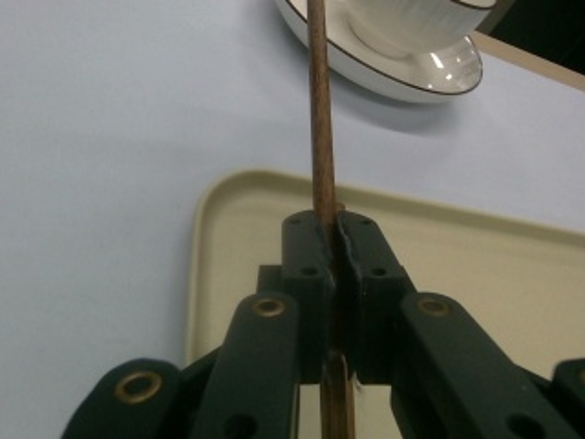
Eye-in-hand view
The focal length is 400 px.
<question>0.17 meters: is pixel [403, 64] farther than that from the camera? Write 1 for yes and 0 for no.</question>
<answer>1</answer>
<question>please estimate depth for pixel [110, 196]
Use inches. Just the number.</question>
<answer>6.5</answer>
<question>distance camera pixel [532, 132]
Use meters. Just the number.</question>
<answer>0.360</answer>
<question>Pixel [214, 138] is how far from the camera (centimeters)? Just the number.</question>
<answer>20.6</answer>
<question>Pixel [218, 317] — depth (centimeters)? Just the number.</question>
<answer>15.0</answer>
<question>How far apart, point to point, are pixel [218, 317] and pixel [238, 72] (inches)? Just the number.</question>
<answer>6.2</answer>
